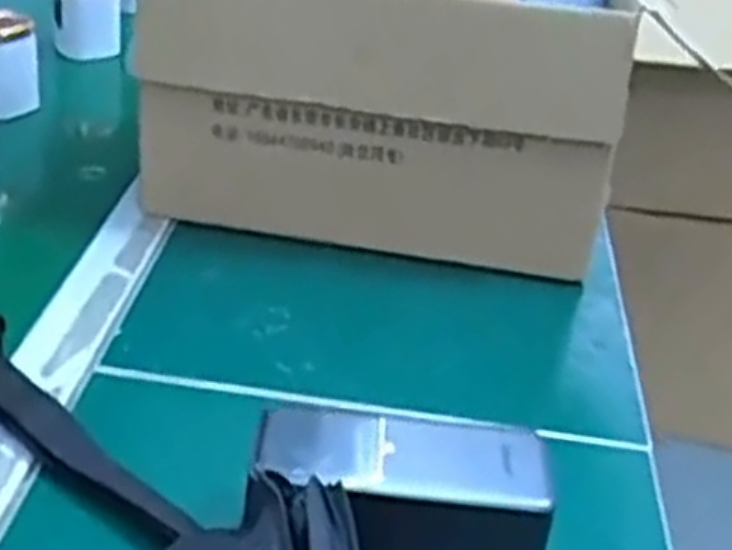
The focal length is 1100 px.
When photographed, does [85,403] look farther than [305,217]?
No

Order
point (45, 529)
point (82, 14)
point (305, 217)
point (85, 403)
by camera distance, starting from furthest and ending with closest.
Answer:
point (82, 14)
point (305, 217)
point (85, 403)
point (45, 529)

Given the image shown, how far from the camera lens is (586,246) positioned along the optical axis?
0.690m

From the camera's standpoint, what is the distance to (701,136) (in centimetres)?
171.8

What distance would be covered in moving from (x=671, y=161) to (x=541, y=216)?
117.8 centimetres

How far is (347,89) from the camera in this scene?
663 mm

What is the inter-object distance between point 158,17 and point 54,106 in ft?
1.288

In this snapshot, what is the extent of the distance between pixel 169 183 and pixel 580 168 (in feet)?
0.866

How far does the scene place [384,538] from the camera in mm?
467

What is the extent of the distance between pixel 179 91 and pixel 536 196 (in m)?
0.233

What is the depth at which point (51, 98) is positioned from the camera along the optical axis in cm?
101.2

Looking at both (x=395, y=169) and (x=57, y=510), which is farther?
(x=395, y=169)

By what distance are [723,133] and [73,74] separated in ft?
3.488

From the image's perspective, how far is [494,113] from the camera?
656 millimetres

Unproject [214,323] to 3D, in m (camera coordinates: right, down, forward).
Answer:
(-0.088, 0.028, 0.640)

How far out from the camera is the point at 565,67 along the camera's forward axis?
2.074 ft

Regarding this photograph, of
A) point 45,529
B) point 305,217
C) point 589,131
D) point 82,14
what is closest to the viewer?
point 45,529

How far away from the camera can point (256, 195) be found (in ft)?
2.339

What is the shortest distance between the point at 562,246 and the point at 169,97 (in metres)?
0.265

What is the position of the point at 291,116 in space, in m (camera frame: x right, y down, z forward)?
(-0.047, -0.099, 0.686)

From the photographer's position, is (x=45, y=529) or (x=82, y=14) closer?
(x=45, y=529)

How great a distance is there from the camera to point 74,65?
3.321ft

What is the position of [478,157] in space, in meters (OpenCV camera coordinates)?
(0.069, -0.072, 0.675)
